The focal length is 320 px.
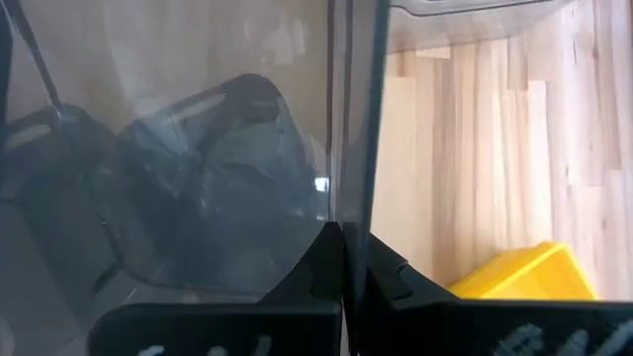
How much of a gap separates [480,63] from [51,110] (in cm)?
47.1

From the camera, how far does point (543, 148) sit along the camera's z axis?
0.377 meters

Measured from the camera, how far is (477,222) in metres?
0.362

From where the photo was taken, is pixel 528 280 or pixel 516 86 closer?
pixel 528 280

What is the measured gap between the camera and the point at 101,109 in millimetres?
327

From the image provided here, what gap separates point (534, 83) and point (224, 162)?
1.229ft

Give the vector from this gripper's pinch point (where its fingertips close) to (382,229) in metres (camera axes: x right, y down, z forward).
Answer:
(0.065, 0.036, 0.241)

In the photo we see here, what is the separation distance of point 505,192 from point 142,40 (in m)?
0.436

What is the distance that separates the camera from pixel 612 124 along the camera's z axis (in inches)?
15.20

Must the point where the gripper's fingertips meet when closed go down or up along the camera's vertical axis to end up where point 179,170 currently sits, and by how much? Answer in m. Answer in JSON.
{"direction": "up", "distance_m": 0.028}

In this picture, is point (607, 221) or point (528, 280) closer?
point (528, 280)

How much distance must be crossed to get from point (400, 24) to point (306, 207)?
20.2 cm

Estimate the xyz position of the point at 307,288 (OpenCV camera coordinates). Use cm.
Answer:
(-0.1, 2.1, 6.3)

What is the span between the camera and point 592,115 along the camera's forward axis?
1.263 feet

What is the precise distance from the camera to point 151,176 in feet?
1.053

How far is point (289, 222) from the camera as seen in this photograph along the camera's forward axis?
0.334 metres

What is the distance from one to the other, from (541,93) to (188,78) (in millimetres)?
409

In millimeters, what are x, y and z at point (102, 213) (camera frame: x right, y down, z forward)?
(-214, 34, 322)

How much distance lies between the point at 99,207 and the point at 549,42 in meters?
0.546

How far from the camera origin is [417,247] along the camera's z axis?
35.3 centimetres

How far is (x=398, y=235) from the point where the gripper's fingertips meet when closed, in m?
0.260

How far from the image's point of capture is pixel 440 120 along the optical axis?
0.366 m

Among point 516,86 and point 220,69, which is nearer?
point 220,69

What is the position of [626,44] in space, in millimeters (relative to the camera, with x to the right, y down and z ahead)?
(389, -168, 395)

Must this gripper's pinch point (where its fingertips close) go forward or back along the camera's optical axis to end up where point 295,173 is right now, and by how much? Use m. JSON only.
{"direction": "forward", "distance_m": 0.227}
